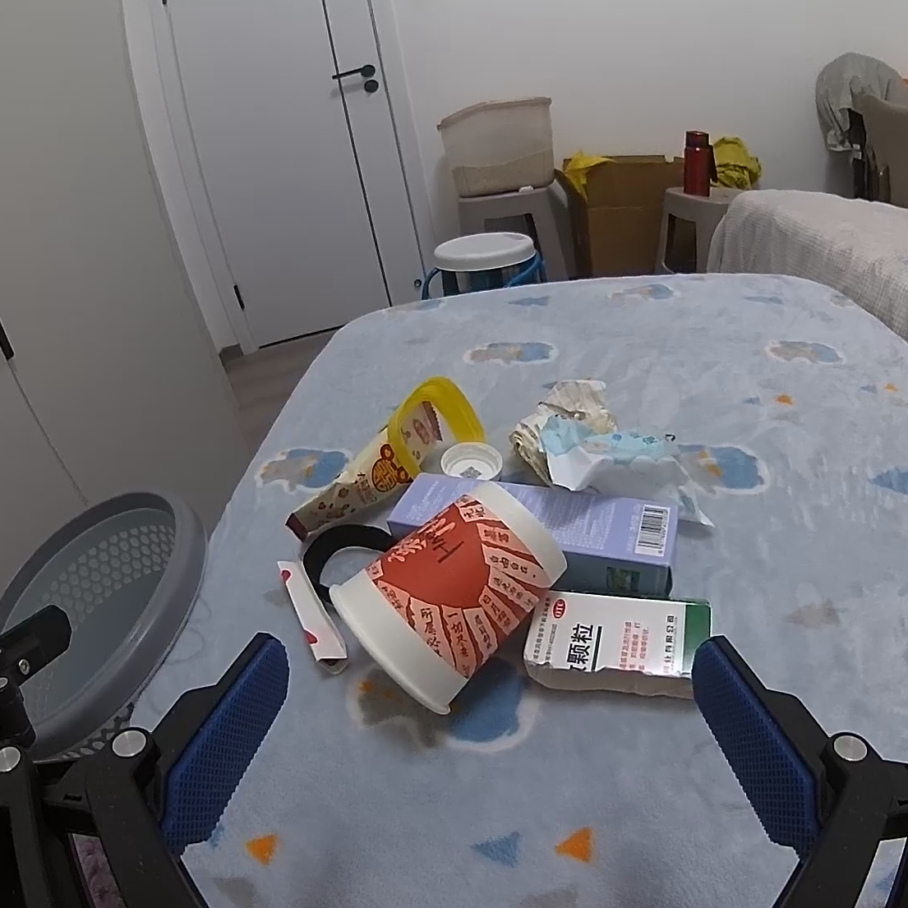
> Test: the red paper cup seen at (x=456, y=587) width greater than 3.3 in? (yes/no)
No
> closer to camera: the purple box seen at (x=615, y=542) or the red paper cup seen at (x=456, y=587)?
red paper cup
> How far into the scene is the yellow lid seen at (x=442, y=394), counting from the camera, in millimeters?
338
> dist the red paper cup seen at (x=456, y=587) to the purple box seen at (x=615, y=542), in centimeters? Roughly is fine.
9
